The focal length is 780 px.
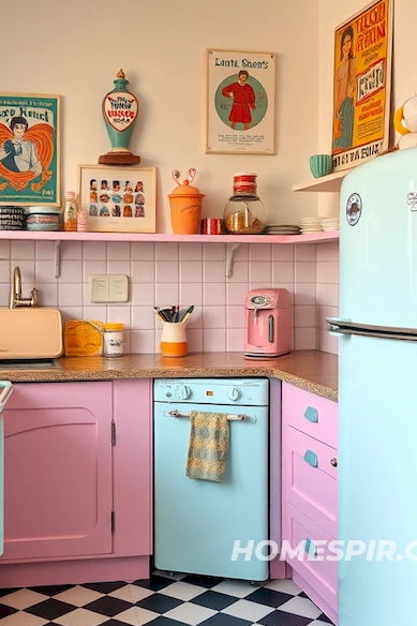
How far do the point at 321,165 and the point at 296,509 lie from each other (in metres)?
1.48

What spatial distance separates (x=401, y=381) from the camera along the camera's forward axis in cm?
213

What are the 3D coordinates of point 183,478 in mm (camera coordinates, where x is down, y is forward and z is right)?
(659, 3102, -99)

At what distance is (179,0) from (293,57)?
614mm

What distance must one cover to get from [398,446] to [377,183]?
0.73 metres

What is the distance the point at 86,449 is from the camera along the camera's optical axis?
3.07m

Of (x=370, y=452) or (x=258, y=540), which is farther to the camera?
(x=258, y=540)

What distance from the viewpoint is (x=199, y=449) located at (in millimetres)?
3065

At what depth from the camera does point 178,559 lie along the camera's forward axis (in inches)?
123

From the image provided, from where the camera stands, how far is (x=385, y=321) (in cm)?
219

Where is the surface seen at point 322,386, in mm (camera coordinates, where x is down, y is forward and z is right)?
(253, 2706, 390)

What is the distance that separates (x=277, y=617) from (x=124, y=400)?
0.98 meters

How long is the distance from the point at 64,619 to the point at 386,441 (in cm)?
138

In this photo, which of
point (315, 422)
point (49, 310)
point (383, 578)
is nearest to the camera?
point (383, 578)

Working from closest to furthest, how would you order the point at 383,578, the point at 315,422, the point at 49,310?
the point at 383,578, the point at 315,422, the point at 49,310

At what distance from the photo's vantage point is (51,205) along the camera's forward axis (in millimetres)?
3549

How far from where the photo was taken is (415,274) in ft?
6.78

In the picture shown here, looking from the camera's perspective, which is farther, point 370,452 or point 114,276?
point 114,276

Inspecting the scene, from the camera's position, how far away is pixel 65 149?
3.58 metres

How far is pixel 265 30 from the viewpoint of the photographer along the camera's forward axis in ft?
12.4

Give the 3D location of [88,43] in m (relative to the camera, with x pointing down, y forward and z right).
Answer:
(-1.25, 3.58, -0.56)

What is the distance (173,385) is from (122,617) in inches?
34.7

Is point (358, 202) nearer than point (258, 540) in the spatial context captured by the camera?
Yes
